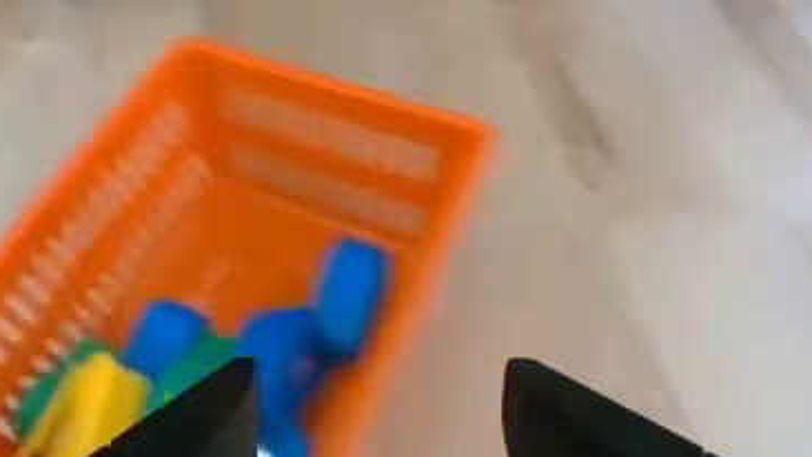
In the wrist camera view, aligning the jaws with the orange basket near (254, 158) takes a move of 3.3 centimetres left and 0.1 centimetres up.
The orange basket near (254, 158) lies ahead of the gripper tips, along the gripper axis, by 16.8 centimetres.
